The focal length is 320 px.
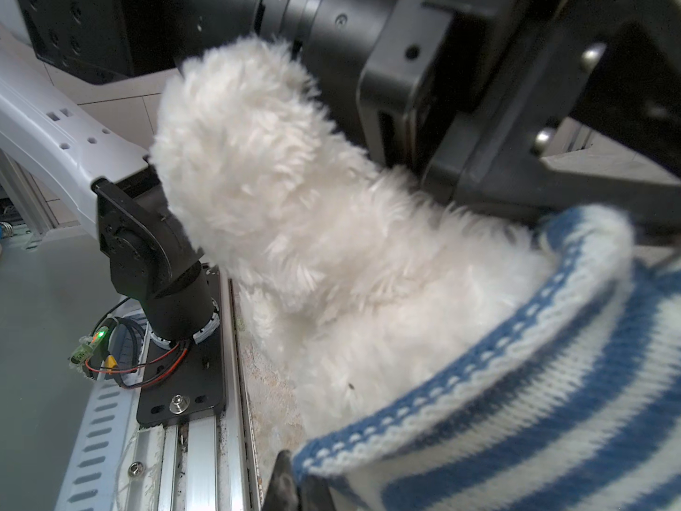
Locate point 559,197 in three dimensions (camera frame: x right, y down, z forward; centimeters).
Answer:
(5.2, -1.2, 8.9)

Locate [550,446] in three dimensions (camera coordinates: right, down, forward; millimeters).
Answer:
(40, 35, 65)

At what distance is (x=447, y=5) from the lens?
72mm

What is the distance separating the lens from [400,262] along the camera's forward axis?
0.277ft

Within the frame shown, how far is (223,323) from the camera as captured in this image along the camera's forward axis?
1.025 ft

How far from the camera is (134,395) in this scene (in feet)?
0.793

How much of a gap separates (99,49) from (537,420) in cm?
18.3

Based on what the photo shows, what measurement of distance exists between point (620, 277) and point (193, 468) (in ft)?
0.818

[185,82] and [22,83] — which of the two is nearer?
[185,82]

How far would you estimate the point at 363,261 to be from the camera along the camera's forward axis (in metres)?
0.084

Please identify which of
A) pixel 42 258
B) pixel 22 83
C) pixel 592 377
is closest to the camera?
pixel 592 377

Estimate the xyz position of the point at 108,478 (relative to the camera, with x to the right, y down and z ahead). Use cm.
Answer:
(-16.6, 14.9, 19.0)

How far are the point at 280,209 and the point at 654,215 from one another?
0.090m

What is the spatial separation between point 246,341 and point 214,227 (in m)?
0.244

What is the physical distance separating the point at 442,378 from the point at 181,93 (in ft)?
0.287

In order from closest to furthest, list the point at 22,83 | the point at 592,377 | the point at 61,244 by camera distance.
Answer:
the point at 592,377
the point at 22,83
the point at 61,244

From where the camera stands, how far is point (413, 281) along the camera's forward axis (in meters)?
0.084

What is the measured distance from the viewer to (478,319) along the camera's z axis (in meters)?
0.074

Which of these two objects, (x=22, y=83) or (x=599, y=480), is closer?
(x=599, y=480)

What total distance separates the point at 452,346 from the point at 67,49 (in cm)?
18.3

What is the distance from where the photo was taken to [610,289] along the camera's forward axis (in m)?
0.072

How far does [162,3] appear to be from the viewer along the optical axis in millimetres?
126

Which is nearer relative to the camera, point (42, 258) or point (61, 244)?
point (42, 258)
